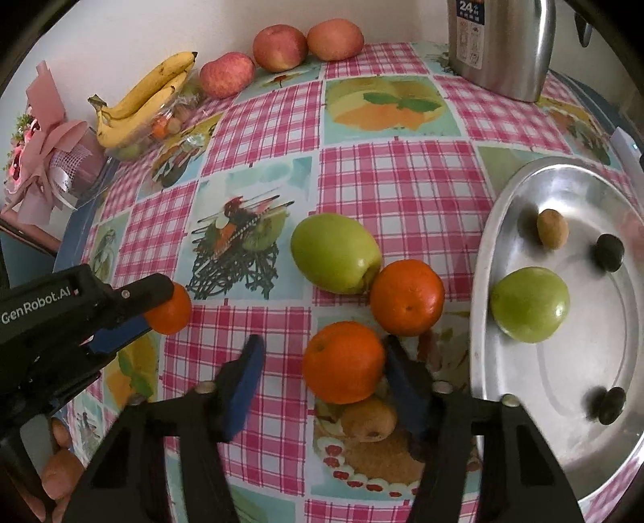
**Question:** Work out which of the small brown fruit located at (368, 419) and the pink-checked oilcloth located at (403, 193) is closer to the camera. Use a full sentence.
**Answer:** Of the pink-checked oilcloth located at (403, 193) and the small brown fruit located at (368, 419), the one nearer the lens is the small brown fruit.

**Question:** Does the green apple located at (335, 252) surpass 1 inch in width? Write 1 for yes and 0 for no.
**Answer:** 1

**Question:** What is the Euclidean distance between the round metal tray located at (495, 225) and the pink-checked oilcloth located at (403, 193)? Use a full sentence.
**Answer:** The distance from the round metal tray located at (495, 225) to the pink-checked oilcloth located at (403, 193) is 2.7 inches.

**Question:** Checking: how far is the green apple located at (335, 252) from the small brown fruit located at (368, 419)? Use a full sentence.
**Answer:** The small brown fruit located at (368, 419) lies at a distance from the green apple located at (335, 252) of about 3.1 inches.

